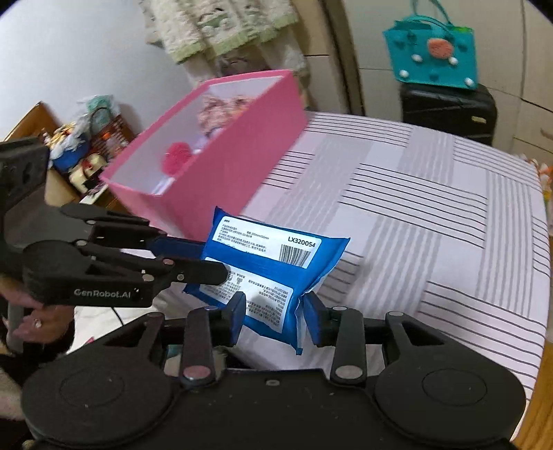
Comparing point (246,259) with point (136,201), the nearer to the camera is point (246,259).
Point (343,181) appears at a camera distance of 31.8cm.
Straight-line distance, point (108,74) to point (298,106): 127.9cm.
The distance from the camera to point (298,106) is 37.7cm.
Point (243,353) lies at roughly 23.1cm from the camera.
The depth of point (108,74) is 95.6cm.
